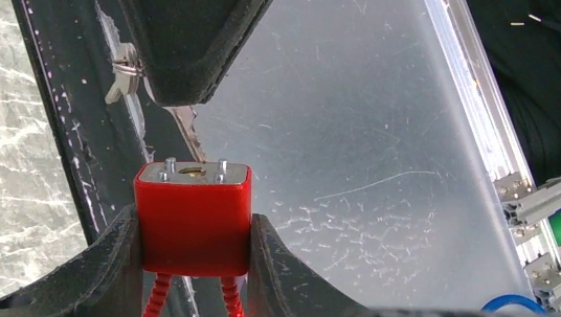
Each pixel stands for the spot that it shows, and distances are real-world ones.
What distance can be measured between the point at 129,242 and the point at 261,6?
64 millimetres

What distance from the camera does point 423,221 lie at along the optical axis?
0.56 metres

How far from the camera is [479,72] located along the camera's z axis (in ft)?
2.23

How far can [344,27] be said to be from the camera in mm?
564

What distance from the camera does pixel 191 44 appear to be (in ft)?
0.34

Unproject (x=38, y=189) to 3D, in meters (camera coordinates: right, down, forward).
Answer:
(-0.205, 0.026, 0.358)

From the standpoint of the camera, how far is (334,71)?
54.2 centimetres

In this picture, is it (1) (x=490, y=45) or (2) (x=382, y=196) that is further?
(1) (x=490, y=45)

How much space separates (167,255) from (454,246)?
0.52 m

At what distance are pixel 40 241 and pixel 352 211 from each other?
32.0cm

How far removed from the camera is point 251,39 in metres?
0.49

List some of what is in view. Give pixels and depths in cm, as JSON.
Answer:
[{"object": "lock", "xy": [193, 219], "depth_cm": 12.4}]

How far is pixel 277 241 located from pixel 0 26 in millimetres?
378

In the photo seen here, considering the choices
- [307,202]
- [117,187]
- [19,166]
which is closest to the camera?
[19,166]

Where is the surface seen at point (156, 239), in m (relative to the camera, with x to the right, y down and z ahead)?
(-0.036, 0.023, 0.126)

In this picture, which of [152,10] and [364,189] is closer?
[152,10]

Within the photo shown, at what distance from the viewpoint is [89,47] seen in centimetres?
40.2

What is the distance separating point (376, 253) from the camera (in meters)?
0.52
